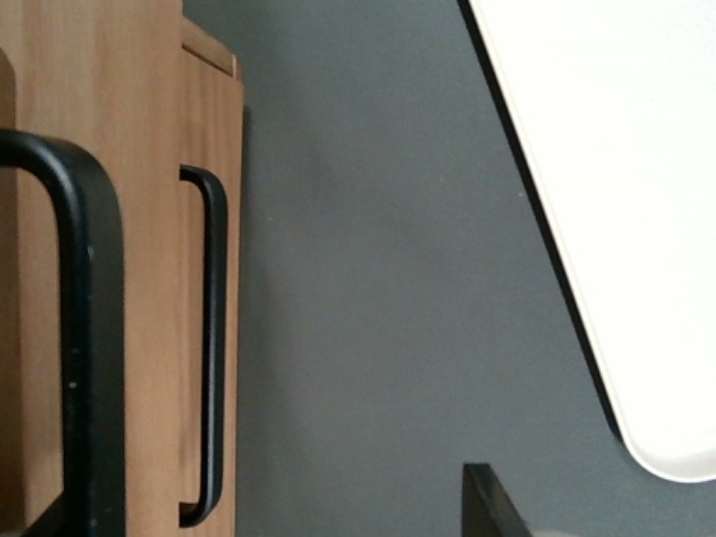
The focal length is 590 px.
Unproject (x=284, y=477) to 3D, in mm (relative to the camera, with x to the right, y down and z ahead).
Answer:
(-51, 145, 401)

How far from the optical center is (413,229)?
14.59 inches

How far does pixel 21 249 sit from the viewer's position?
0.455ft

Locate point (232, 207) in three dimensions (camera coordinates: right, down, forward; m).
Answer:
(-0.077, -0.038, 0.355)

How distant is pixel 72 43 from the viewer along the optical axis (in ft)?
0.531

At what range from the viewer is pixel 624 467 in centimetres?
36.6

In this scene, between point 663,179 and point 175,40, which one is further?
point 663,179

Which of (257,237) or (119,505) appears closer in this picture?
(119,505)

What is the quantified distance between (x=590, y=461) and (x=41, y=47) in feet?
1.190

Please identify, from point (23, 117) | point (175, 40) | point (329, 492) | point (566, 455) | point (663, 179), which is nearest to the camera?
point (23, 117)

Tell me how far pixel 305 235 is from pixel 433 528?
0.694 feet

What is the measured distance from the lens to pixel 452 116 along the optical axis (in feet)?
1.179

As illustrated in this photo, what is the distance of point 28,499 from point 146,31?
0.157 metres

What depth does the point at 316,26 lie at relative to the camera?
0.366 metres

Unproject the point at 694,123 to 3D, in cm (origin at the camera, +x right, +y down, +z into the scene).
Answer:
(18.9, -8.2, 34.0)

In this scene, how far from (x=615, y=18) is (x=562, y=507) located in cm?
29.5

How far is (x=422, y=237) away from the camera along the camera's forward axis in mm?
370

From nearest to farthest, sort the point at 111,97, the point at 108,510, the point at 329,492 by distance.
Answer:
the point at 108,510 < the point at 111,97 < the point at 329,492

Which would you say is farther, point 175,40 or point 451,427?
point 451,427

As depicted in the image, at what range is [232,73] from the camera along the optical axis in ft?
1.184

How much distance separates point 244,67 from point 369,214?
0.125 meters

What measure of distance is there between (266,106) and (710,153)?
0.865ft

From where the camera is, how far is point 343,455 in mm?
393
